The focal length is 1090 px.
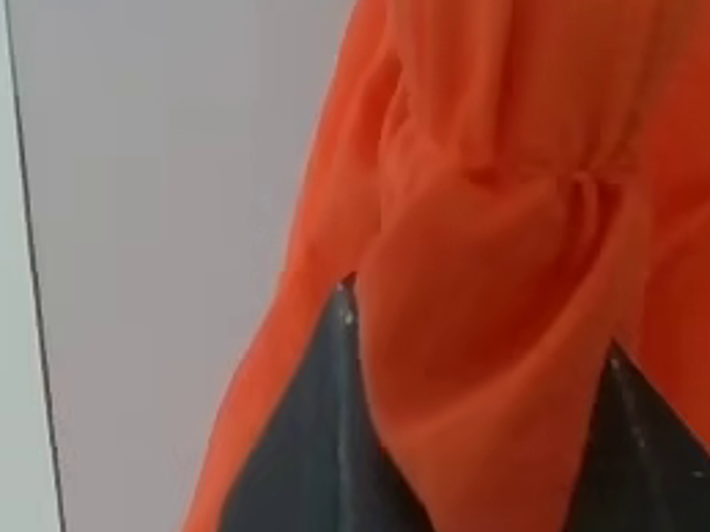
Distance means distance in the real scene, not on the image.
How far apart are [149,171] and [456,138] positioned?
0.27 meters

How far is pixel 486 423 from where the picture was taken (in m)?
0.07

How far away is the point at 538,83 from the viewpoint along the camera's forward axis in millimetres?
65

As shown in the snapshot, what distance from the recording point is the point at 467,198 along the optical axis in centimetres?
6.6

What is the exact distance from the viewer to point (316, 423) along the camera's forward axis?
0.223ft

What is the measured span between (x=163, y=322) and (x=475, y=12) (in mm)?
252

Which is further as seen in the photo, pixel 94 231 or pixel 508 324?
pixel 94 231

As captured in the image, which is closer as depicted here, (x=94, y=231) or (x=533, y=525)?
(x=533, y=525)

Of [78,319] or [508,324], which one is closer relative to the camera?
[508,324]

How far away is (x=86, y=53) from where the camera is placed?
34.5 cm

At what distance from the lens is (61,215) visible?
0.33 m

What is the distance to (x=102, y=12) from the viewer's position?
34.7 cm

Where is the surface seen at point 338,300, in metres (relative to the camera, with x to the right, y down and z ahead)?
(-0.001, 0.002, 0.074)

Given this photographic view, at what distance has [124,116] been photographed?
334 mm

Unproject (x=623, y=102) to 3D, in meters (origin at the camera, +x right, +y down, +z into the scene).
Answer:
(0.016, -0.010, 0.065)

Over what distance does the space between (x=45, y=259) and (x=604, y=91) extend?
0.29m

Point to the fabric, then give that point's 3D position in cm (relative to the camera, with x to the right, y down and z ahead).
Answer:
(489, 396), at (0.8, 0.8, 6.5)

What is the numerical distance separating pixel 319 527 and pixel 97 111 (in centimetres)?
29.3
